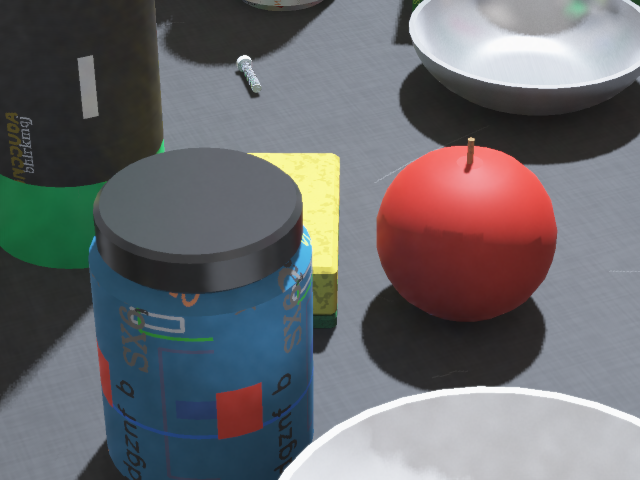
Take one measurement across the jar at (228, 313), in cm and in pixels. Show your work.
True span: about 7.2 cm
Endpoints: (94, 314), (312, 313)
Apparent span = sqrt((312 - 94)^2 + (314 - 313)^2) = 218 px
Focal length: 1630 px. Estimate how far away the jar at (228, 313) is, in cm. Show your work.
Distance = focal length * true span / apparent span = 1630 * 7.2 / 218 = 53.8 cm
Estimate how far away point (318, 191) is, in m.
0.669
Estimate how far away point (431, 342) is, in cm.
63.2
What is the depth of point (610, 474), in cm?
53.1
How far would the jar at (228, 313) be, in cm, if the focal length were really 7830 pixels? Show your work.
Distance = focal length * true span / apparent span = 7830 * 7.2 / 218 = 258.6 cm
